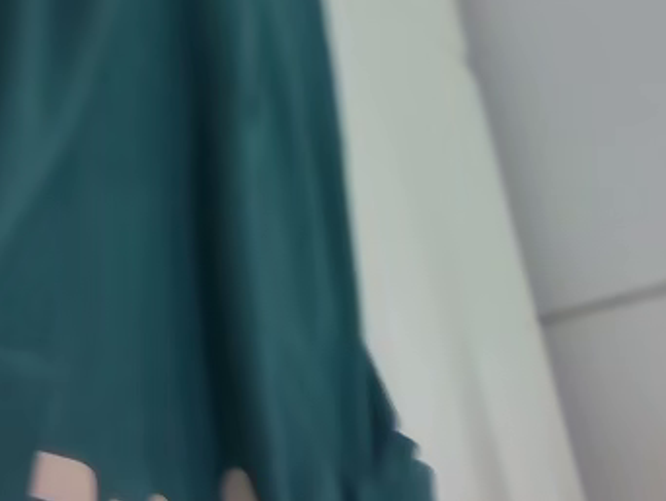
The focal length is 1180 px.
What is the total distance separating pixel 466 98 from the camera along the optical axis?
85.2 centimetres

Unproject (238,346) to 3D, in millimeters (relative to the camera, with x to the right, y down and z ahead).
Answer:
(-30, 30, 377)

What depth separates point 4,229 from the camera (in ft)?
0.903

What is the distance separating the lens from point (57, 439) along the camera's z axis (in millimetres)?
301

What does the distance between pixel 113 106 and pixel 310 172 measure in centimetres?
14.8

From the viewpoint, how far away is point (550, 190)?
892 mm

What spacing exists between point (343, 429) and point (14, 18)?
210mm

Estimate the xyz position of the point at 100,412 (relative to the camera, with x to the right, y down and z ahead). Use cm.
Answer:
(-6.3, 4.3, 32.1)

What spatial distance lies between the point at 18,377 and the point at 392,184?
39.6 cm

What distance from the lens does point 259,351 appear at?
37.9 centimetres

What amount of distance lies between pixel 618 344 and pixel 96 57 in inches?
23.71

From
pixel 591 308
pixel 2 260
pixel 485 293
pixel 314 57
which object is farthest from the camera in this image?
pixel 591 308

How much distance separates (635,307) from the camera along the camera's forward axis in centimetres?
86.6

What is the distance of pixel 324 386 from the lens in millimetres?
449

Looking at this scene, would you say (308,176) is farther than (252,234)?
Yes

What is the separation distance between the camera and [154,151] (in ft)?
1.254

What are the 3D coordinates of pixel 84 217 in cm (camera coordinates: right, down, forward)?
(-7.0, -0.9, 33.4)

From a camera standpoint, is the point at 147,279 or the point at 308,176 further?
the point at 308,176

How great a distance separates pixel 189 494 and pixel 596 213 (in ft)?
1.924

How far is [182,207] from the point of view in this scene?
0.389 metres

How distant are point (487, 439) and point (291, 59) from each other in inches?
10.13

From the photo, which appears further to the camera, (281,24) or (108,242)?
(281,24)

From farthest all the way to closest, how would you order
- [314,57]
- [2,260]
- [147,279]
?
[314,57] → [147,279] → [2,260]
